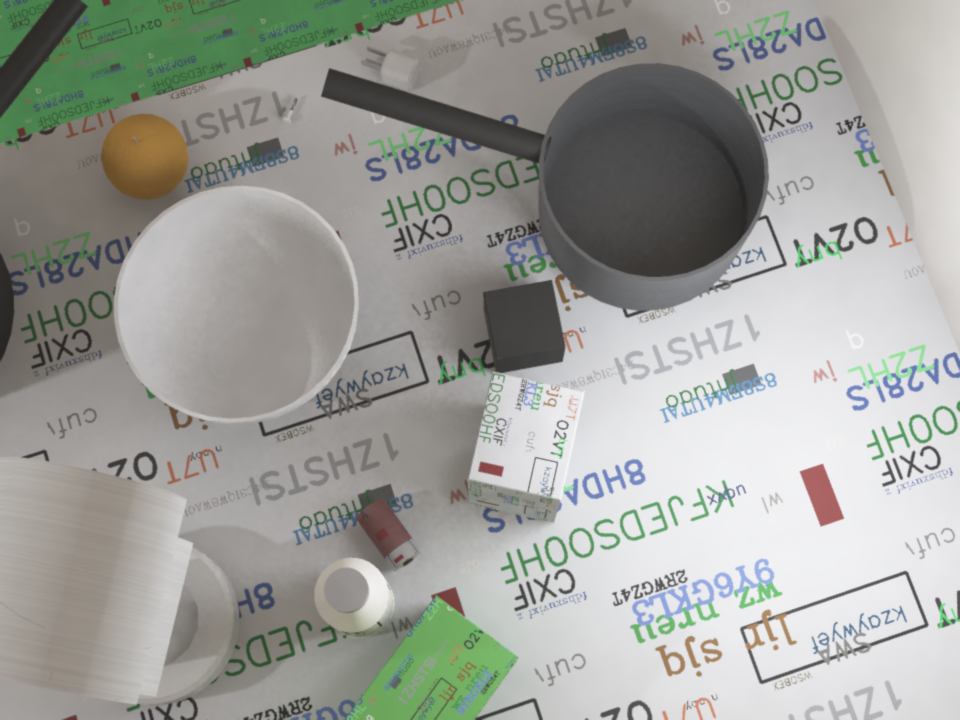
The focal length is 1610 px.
From the lens, the bowl located at [236, 305] is about 1.3 metres away.
The distance from the pot located at [621, 176] to the spot at pixel [191, 264] is 0.3 metres.
In this image, the depth of the spot at pixel [538, 667] is roughly 1.2 metres.
The battery located at [388, 534] appears at a camera distance of 1.2 metres.
The distance between the camera and the pot located at [621, 176] comes out to 1.3 metres.
Along the camera's viewing axis, the spot at pixel [237, 413] is 1.2 metres out.
The distance between the lens and the cube located at [524, 326] is 1.2 metres.
Looking through the camera, the spot at pixel [570, 110] is about 1.2 metres away.
